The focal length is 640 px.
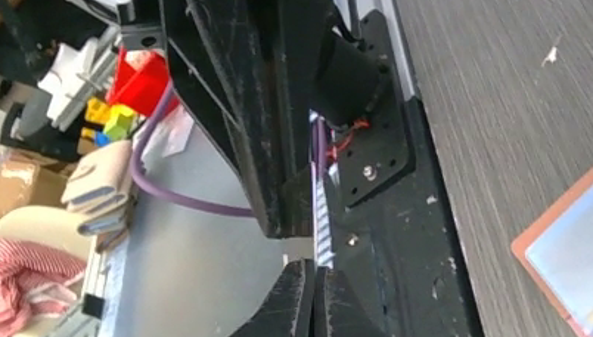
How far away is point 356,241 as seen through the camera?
467 mm

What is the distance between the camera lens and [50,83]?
1.450 metres

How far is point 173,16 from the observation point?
218 millimetres

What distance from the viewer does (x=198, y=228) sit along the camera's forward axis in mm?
693

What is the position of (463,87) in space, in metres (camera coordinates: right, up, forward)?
(0.121, 0.058, 0.459)

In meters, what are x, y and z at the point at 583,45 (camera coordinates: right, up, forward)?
(0.177, 0.076, 0.389)

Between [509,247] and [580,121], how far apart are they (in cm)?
8.4

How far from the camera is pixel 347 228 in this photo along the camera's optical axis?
0.485 meters

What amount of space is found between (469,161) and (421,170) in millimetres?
41

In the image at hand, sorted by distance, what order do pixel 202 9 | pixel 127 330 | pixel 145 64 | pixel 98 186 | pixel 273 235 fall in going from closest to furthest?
pixel 202 9 < pixel 273 235 < pixel 127 330 < pixel 98 186 < pixel 145 64

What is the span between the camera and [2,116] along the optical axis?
13.653ft

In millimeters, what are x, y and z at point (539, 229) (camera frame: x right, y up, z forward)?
(135, -34, 347)

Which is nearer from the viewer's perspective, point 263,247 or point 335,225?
point 335,225

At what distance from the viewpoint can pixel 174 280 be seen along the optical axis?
2.249 feet

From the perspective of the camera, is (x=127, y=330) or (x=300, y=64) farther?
(x=127, y=330)

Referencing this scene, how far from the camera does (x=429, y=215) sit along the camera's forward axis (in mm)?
426

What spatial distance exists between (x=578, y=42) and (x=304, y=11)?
0.854ft

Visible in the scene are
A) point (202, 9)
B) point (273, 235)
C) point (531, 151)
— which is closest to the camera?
point (202, 9)

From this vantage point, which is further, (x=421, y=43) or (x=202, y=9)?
(x=421, y=43)

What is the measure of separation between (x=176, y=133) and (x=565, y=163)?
23.73 inches

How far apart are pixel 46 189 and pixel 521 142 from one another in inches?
106.25

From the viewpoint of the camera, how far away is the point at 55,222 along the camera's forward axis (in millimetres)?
1721

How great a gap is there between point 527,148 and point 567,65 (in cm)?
5.8
